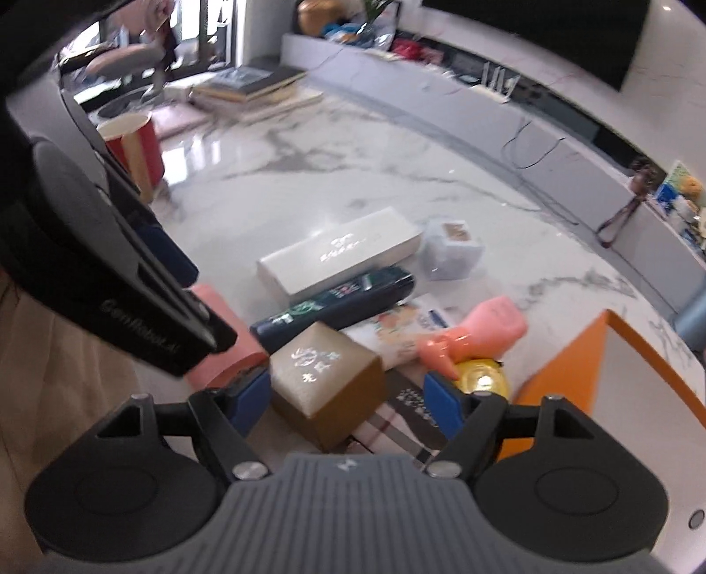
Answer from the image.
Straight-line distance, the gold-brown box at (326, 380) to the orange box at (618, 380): 22.7 centimetres.
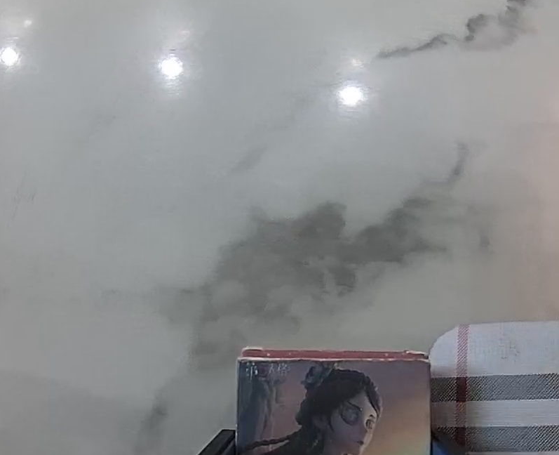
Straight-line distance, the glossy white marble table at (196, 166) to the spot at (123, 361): 7.8 centimetres.
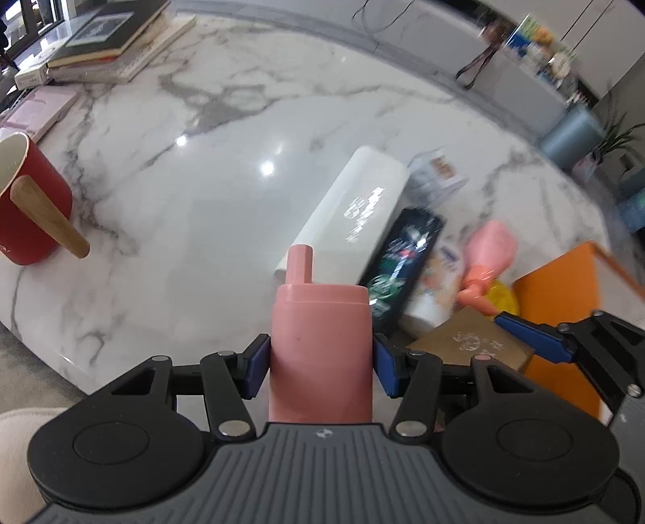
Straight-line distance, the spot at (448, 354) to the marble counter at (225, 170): 24.5 centimetres.
